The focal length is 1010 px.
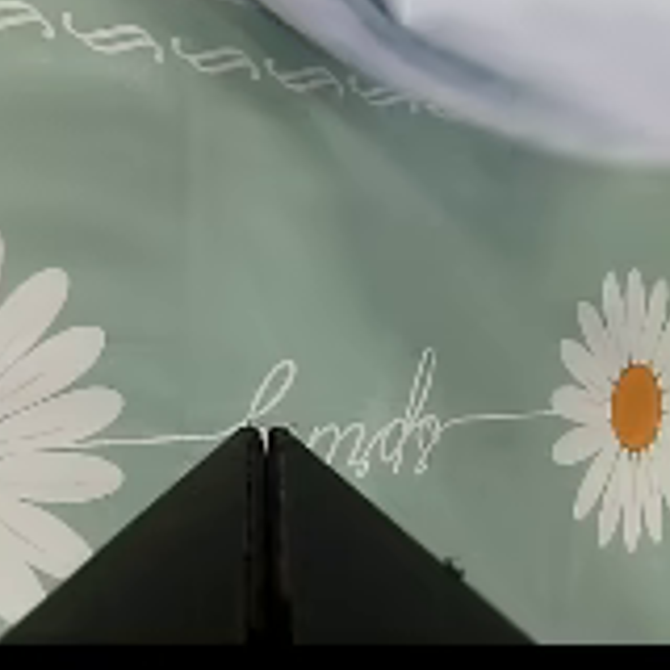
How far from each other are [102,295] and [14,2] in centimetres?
8.2

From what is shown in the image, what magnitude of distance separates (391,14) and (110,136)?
0.122 metres

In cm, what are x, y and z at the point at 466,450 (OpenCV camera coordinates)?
(4.8, 4.2, 37.4)

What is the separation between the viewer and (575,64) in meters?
0.418

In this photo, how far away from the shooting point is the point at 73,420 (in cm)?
27.2

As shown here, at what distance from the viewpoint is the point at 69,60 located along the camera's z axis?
0.271 meters

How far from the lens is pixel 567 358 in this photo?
0.414 meters

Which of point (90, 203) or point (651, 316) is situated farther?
point (651, 316)

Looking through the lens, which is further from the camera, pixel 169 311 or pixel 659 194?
pixel 659 194

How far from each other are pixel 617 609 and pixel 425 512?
0.127m

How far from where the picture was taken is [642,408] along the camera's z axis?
0.448m

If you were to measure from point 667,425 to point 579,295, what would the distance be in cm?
8.5

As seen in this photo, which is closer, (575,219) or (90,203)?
(90,203)

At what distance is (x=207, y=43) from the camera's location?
0.301 meters

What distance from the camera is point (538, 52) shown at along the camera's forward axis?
0.402m

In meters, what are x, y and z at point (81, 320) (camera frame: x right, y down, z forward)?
(-0.070, -0.004, 0.273)

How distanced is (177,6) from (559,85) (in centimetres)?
18.0

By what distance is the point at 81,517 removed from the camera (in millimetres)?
273

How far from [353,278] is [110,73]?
4.19 inches

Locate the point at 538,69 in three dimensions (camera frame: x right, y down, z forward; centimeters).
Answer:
(8.0, -10.6, 40.2)

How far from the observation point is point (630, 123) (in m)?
0.443
